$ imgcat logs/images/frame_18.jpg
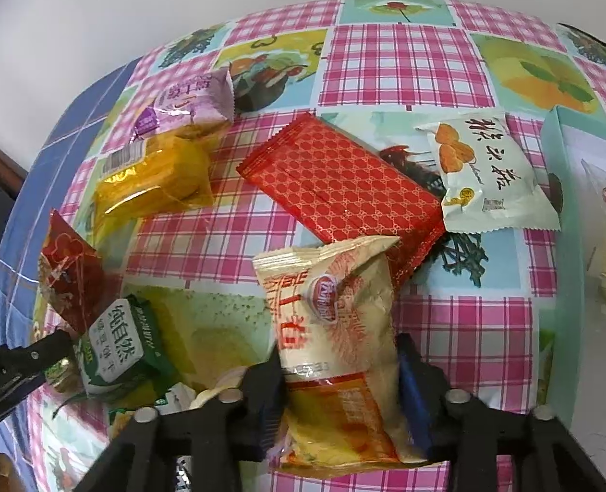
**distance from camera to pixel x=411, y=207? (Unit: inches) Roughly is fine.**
I'd estimate 5 in.

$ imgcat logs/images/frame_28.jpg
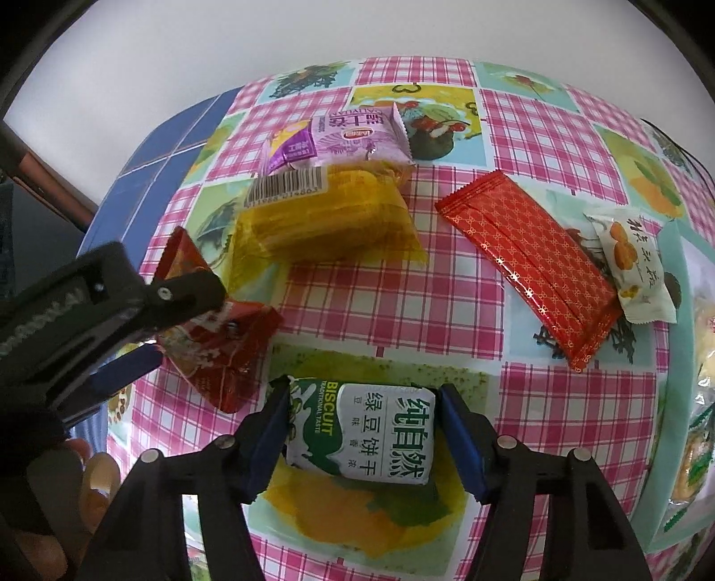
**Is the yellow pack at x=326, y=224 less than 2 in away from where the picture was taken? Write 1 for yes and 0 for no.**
0

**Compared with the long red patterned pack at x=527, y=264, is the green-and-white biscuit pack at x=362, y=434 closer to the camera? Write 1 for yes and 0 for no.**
1

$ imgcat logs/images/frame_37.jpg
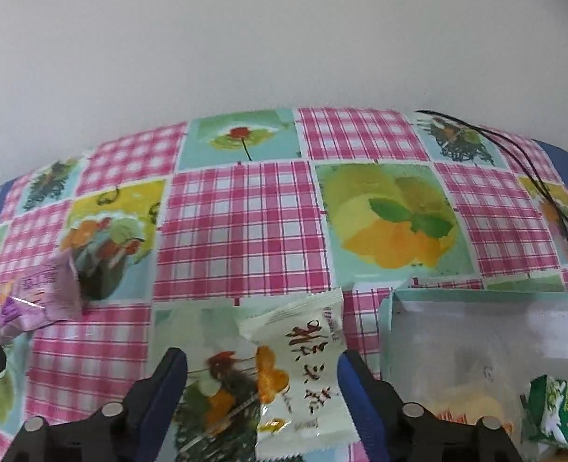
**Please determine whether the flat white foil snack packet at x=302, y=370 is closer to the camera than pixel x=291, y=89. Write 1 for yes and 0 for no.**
1

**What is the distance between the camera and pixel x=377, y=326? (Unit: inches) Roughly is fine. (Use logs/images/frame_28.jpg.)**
The camera is 5 in from pixel x=377, y=326.

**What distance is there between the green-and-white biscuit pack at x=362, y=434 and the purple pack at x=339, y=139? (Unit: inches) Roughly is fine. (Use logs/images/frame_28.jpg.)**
They're about 6 in apart.

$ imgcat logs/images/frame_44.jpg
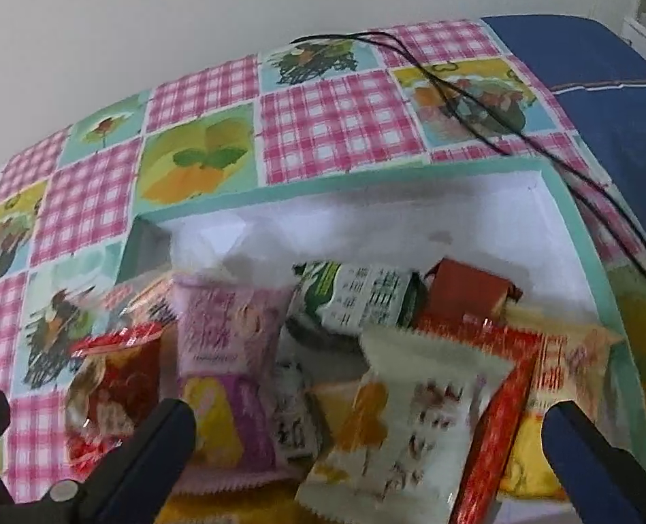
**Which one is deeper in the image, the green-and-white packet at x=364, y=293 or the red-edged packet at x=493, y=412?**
The green-and-white packet, I'd say.

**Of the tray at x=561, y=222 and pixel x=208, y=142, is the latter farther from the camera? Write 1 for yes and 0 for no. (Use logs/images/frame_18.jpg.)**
1

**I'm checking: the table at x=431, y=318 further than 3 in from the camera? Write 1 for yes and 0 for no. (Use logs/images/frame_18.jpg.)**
1

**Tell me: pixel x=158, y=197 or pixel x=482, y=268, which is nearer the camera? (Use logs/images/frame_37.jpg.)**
Looks like pixel x=482, y=268.

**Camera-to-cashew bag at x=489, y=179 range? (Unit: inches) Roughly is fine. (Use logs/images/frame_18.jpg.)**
That's 5 in.

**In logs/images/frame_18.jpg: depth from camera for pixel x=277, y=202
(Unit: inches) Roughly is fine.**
6 in, roughly.

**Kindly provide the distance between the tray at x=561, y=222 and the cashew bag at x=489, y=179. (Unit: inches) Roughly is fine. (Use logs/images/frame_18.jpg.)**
Somewhere around 2 in.

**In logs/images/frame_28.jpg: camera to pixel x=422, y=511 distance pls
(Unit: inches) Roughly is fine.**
Approximately 4 in.

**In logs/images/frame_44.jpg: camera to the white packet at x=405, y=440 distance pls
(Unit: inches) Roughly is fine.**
6 in or so.

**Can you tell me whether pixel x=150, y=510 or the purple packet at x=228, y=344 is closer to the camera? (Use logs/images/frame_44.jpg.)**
That would be pixel x=150, y=510.

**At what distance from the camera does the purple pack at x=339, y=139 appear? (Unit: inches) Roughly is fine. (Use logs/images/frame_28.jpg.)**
It's 5 in away.

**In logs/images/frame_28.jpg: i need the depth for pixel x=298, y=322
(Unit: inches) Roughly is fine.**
Estimated at 6 in.

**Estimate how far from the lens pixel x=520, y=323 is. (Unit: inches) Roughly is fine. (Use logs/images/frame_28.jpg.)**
It's about 5 in away.

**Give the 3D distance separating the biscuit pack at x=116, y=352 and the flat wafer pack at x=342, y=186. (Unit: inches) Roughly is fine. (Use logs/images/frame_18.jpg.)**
I'd say 6 in.

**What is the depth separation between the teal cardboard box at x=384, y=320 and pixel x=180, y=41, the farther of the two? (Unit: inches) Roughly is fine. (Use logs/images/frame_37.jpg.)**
Pixel x=180, y=41 sits 4 in further back.

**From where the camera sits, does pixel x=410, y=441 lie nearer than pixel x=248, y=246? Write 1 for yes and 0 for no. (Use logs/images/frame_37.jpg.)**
1

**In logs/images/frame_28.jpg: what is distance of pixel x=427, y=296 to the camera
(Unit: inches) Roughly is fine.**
It's about 5 in away.

